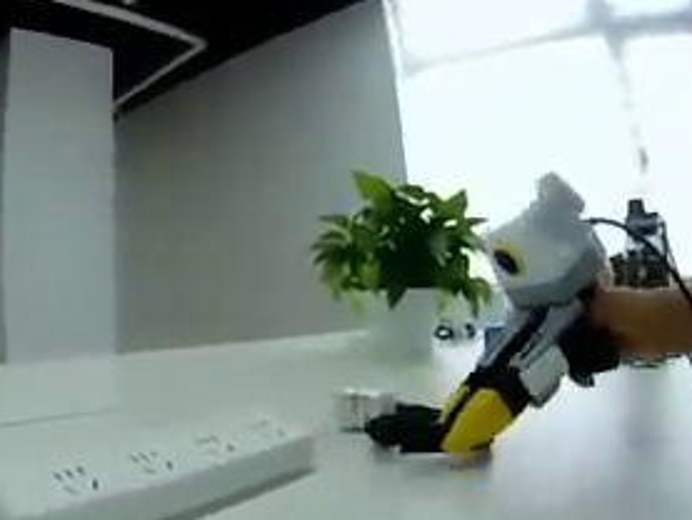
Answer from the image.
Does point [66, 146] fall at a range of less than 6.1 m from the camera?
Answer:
Yes
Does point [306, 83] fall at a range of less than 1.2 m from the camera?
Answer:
No
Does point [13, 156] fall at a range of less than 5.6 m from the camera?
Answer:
Yes
